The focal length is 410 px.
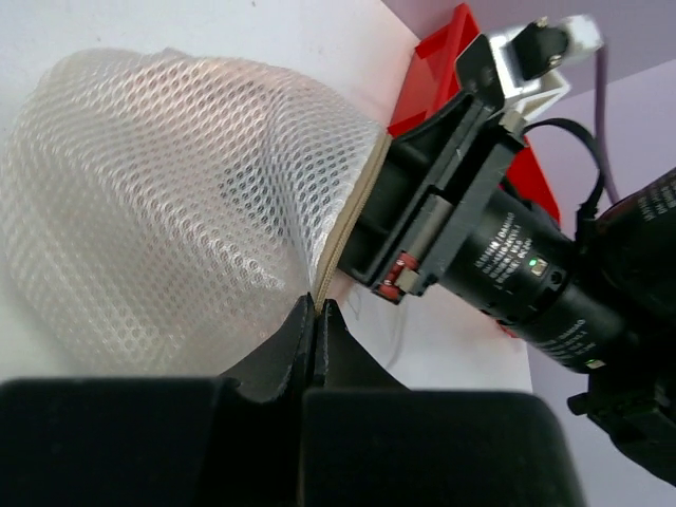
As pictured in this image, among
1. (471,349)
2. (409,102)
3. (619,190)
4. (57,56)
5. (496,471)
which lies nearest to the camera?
(496,471)

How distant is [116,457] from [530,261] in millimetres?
186

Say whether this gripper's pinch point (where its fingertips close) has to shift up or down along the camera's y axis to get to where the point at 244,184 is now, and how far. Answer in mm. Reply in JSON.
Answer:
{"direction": "up", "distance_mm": 47}

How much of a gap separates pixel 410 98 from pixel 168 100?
37.0 centimetres

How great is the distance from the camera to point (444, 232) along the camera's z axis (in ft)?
0.550

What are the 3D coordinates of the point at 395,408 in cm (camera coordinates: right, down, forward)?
(0.5, 1.2, 3.2)

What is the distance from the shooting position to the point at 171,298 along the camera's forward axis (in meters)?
0.174

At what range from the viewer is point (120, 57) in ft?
0.568

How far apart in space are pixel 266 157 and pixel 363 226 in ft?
0.160

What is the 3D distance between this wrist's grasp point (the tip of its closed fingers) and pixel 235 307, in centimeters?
3.9

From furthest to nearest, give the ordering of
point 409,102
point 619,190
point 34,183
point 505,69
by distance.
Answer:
point 619,190 → point 409,102 → point 505,69 → point 34,183

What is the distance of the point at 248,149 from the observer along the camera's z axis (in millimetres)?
165

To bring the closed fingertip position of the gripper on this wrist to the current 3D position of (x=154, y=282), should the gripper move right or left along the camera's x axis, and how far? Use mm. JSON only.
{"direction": "left", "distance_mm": 71}

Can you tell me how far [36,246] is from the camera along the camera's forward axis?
0.570ft

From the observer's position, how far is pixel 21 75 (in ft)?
0.676

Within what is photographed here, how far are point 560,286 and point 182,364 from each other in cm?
17.3

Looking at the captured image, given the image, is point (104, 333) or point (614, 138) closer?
point (104, 333)

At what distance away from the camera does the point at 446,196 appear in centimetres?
17.6

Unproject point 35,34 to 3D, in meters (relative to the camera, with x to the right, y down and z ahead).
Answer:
(-0.157, -0.116, 0.214)

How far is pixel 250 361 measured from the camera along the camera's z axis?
8.7 centimetres

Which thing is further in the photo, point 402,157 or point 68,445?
point 402,157

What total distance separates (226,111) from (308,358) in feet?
0.391

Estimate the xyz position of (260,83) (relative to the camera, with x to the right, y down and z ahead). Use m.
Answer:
(-0.032, -0.071, 0.171)

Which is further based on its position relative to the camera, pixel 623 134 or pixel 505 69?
pixel 623 134

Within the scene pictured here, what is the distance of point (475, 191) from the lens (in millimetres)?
169

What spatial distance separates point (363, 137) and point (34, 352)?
0.180 m

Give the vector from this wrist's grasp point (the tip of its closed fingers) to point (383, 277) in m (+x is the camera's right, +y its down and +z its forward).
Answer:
(0.025, -0.009, 0.021)
